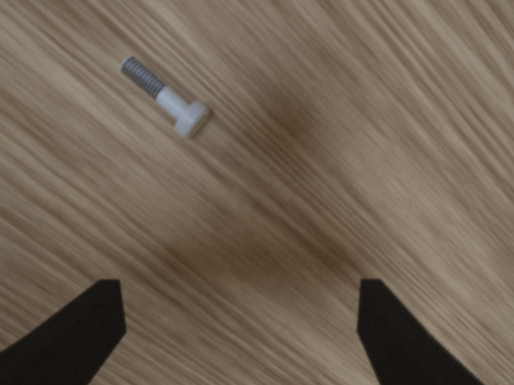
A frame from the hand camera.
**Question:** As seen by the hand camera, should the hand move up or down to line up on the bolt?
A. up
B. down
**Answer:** A. up

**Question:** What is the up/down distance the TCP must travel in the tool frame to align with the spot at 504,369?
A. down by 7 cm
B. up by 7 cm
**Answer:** A. down by 7 cm

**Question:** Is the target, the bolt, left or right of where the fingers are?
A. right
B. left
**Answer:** B. left

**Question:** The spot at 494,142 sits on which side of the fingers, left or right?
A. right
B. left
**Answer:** A. right

